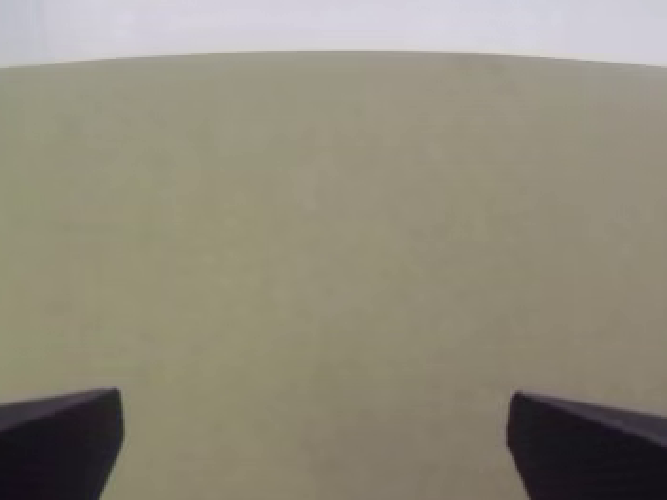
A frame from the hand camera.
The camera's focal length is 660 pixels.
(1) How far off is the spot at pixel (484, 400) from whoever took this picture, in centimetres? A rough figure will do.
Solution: Close to 31 centimetres.
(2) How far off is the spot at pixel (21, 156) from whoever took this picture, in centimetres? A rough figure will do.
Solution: Close to 36 centimetres.
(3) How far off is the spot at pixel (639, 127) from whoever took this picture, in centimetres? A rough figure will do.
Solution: Close to 46 centimetres.
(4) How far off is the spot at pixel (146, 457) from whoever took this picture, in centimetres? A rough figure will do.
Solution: Close to 27 centimetres.
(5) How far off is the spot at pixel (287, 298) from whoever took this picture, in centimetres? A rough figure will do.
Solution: Close to 33 centimetres.
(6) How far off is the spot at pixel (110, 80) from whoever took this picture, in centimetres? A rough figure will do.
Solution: Close to 40 centimetres.
